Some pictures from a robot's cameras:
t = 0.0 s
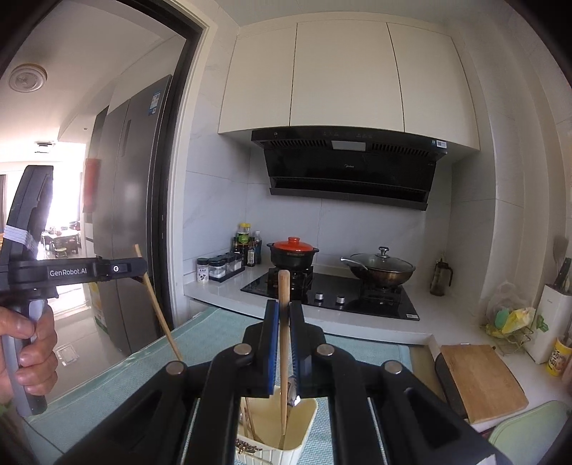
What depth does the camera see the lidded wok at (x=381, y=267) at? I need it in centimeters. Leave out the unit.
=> 81.3
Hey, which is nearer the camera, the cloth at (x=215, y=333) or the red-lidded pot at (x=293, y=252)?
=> cloth
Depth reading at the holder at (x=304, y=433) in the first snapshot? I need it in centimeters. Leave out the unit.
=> 23.4
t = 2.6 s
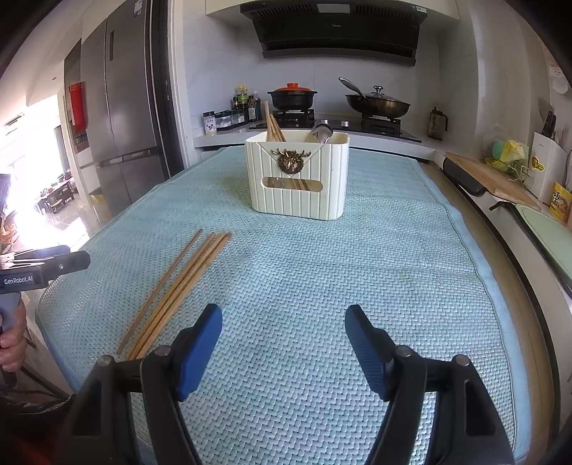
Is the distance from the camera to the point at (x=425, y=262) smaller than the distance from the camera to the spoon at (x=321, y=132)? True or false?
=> true
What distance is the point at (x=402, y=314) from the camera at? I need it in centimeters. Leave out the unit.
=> 20.1
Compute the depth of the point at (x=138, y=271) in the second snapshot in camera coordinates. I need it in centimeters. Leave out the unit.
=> 27.2
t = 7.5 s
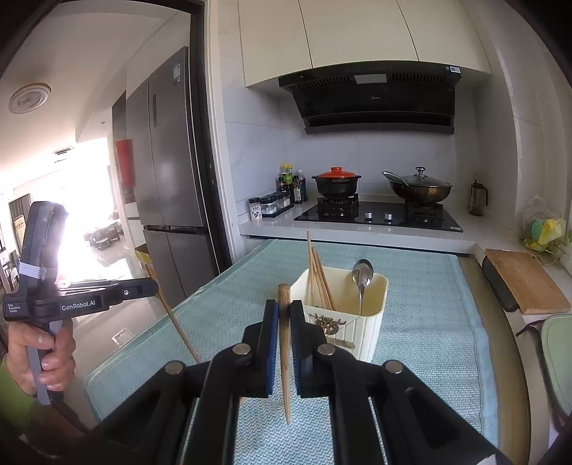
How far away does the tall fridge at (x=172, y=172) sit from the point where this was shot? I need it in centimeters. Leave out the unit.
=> 105.8
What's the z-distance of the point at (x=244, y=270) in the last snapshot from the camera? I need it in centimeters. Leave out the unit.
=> 72.2
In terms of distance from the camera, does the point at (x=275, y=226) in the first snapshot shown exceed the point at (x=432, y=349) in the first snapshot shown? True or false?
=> true
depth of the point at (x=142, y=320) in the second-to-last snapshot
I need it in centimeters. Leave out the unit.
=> 20.3
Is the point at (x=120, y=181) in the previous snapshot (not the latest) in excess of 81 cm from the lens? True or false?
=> true
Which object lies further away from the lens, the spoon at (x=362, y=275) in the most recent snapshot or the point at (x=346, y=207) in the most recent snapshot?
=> point at (x=346, y=207) in the most recent snapshot
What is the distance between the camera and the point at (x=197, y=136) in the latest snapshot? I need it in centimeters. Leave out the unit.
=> 86.5
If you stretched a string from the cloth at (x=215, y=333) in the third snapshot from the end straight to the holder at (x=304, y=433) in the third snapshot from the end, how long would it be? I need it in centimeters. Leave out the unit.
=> 51.1
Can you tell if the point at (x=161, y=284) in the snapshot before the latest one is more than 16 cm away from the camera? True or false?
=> true
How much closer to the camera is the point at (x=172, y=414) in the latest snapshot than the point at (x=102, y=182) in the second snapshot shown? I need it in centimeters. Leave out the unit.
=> 112.6
